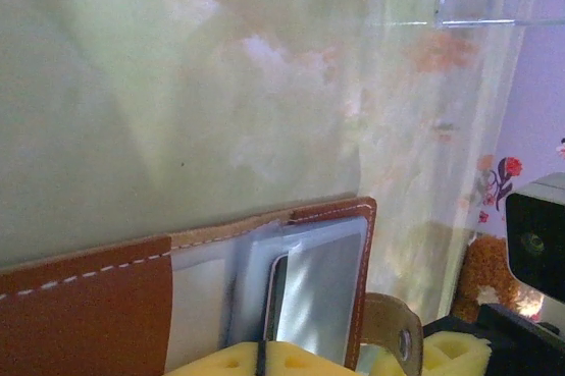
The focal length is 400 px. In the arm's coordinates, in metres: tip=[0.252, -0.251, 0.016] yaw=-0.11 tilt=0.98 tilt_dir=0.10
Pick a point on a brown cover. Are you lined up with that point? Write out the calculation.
Brown cover: at (38, 341)
Spot straight below the gripper: (261, 338)
Offset right in the image ≈ -0.046 m
Offset up in the image ≈ 0.026 m
Image right, in the arm's axes = (cos(yaw), sin(yaw)) = (cos(-0.11), sin(-0.11)) = (0.994, -0.110)
Image up, in the arm's axes = (-sin(yaw), cos(yaw)) = (0.110, 0.994)
Move = offset right × image right + offset up × image up = -0.046 × (0.994, -0.110) + 0.026 × (0.110, 0.994) = (-0.043, 0.031) m
New position = tip + move = (0.252, -0.251) + (-0.043, 0.031) = (0.209, -0.220) m
Distance to move = √((-0.043)² + 0.031²) = 0.053 m
Lined up (within 0.02 m)? 0.053 ≥ 0.02, so no
